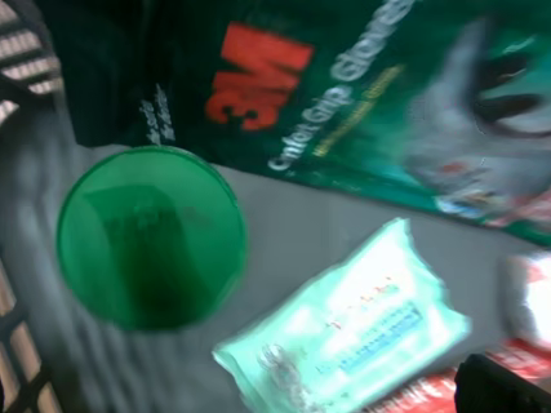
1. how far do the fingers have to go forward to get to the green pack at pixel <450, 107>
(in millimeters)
~87 millimetres.
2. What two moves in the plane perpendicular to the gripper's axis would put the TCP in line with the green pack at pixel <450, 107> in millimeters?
Right by 79 millimetres, up by 46 millimetres.
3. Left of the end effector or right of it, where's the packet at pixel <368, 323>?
Right.
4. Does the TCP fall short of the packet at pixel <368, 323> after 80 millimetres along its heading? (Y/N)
Y.
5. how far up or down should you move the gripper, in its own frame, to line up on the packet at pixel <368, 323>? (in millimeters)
Down by 69 millimetres.
